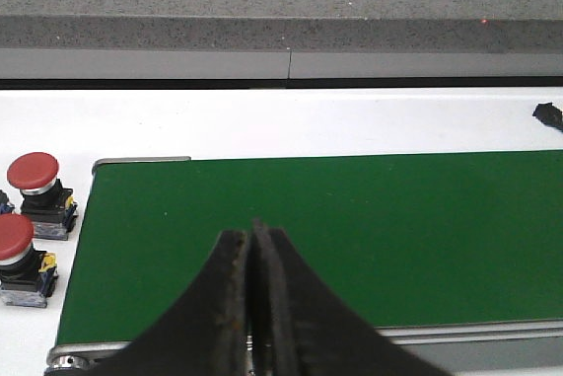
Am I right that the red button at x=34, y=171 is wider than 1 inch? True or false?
True.
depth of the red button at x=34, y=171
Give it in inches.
14.8
